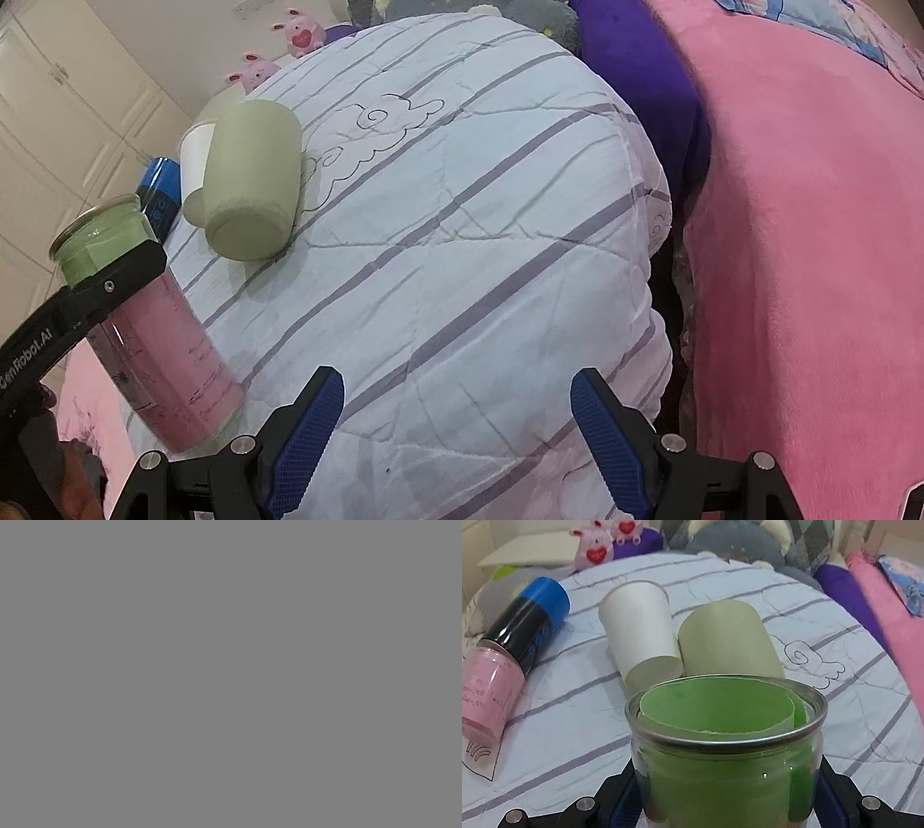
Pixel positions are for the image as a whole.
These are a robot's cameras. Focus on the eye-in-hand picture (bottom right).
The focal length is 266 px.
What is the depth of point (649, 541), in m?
0.823
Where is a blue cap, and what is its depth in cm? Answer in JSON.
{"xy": [545, 599], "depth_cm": 22.3}
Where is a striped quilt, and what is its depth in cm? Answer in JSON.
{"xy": [568, 743], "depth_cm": 18.5}
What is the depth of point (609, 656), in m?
0.253
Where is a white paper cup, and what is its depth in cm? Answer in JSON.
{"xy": [642, 635], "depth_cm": 20.4}
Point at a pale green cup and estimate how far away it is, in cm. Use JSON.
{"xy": [727, 639], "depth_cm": 19.3}
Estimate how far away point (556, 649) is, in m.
0.248
